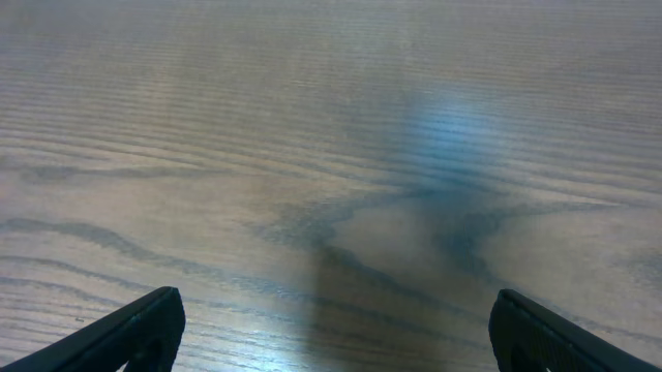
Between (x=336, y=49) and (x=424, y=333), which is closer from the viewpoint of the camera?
(x=424, y=333)

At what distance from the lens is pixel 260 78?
0.860 ft

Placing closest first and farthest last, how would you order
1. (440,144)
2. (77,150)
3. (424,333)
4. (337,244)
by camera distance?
(424,333) < (337,244) < (440,144) < (77,150)

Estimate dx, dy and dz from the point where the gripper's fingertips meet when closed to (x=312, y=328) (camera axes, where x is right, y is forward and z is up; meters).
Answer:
(-0.011, 0.094, -0.046)

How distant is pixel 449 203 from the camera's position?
0.212 meters

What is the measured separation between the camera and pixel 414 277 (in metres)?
0.196

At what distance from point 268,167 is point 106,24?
0.220m

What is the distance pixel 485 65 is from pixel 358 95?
3.88 inches

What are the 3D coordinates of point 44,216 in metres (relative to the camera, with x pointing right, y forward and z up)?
(-0.200, 0.230, -0.020)

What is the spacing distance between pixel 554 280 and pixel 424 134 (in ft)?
0.385

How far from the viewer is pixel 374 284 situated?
0.643 feet

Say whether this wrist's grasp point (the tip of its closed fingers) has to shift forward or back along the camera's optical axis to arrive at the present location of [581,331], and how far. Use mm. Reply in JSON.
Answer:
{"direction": "back", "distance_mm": 27}

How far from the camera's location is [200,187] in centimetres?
22.9

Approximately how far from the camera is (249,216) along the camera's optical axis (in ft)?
0.717

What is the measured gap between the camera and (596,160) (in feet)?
0.707

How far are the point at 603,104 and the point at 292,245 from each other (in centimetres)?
23.4

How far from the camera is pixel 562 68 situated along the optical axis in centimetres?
24.5

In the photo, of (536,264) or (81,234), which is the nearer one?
(536,264)

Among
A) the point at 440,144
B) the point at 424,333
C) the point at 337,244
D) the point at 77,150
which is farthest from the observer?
the point at 77,150

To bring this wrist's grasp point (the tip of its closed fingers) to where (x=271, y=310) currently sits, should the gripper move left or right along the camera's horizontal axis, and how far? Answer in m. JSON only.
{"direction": "left", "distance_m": 0.035}

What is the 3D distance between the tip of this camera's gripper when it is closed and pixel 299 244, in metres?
0.116

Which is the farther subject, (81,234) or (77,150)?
(77,150)

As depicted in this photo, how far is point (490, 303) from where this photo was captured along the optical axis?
0.187 meters

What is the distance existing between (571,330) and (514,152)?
177mm

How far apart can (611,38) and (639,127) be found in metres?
0.079

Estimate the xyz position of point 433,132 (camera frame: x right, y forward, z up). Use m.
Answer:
(0.069, 0.232, 0.037)

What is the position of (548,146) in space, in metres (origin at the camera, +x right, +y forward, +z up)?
(0.143, 0.222, 0.027)
